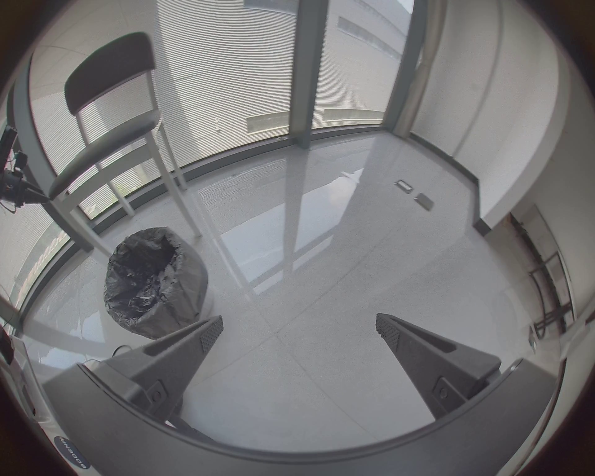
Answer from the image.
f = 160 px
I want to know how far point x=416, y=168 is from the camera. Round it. Looks like 114 cm.
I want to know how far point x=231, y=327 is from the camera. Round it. Looks like 42 cm.
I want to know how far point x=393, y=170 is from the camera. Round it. Looks like 104 cm.
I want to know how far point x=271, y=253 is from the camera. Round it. Looks like 57 cm.
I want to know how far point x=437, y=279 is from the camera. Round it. Looks like 55 cm.
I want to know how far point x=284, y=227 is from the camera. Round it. Looks like 65 cm.
